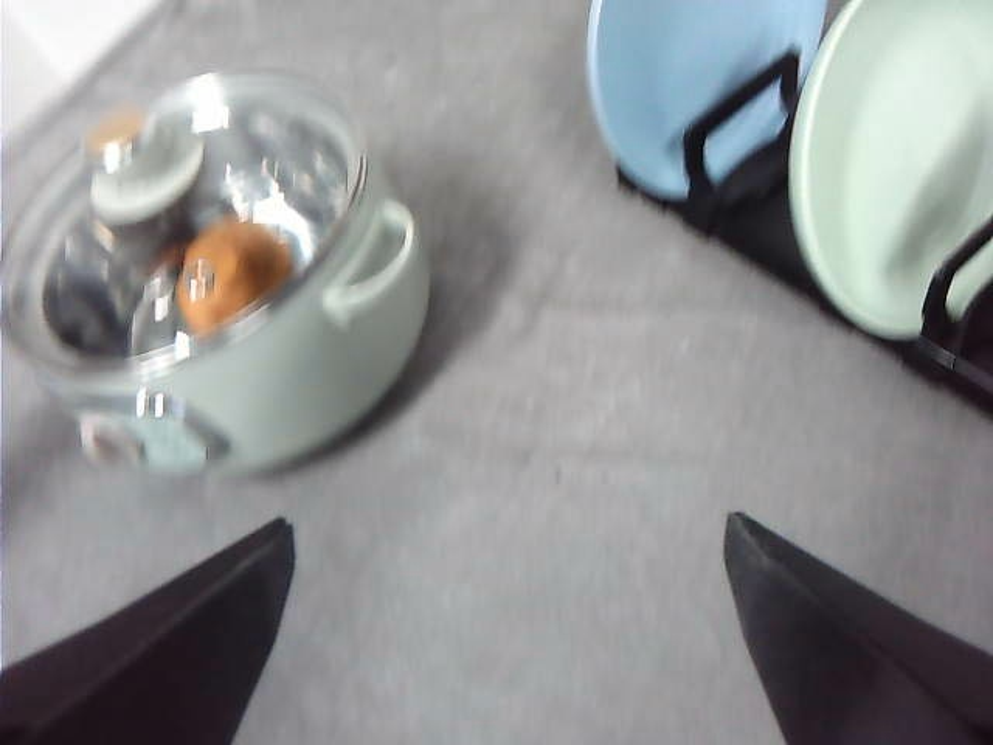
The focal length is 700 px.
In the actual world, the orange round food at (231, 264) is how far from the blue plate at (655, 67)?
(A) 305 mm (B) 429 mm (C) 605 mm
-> (A) 305 mm
